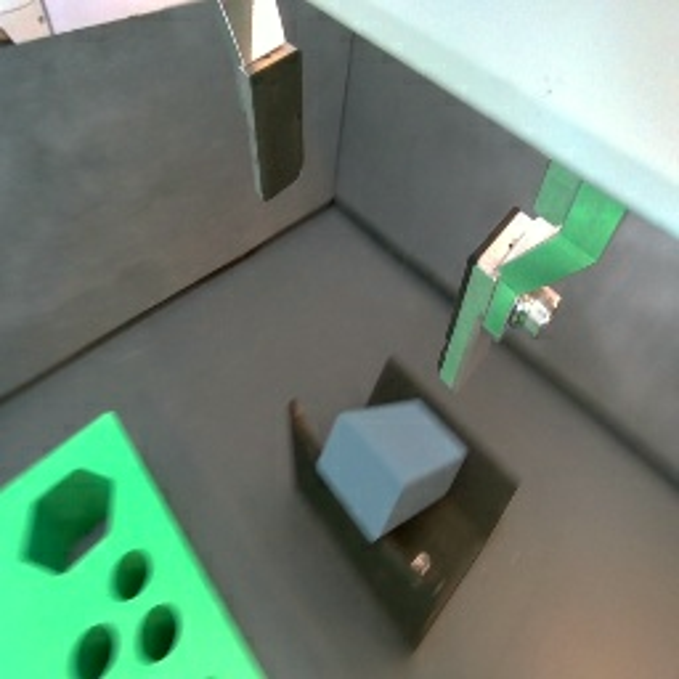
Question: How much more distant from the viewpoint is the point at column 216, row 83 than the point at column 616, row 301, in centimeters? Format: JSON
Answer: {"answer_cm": 9.8}

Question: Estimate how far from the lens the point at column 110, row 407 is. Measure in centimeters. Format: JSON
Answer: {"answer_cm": 35.4}

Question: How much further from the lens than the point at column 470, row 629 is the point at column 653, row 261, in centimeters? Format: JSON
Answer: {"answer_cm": 7.8}

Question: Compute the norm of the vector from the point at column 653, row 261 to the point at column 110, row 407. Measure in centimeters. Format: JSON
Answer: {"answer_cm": 46.8}

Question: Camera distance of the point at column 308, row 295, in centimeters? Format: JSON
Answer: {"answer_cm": 43.7}

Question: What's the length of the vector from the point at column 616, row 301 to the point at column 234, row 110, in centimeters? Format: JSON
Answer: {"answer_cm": 40.4}

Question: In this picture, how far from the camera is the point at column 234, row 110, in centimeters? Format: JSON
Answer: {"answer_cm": 45.9}

